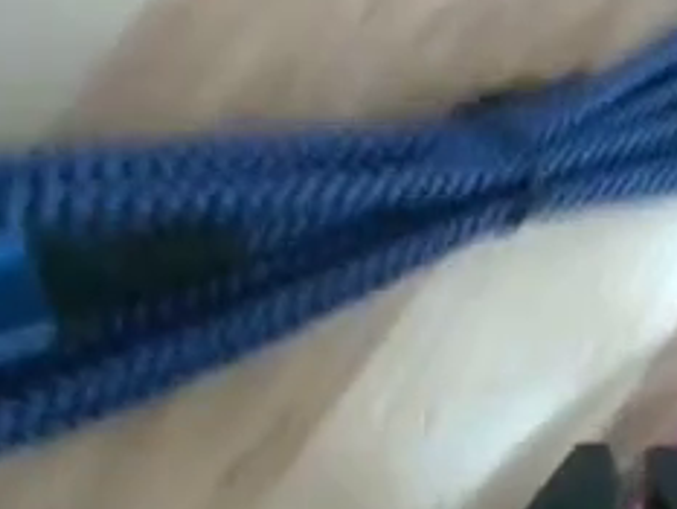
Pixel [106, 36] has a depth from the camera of 104 millimeters.
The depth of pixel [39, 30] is 102 millimeters.
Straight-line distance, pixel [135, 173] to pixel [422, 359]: 50 millimeters.
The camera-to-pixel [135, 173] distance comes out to 94 millimeters.
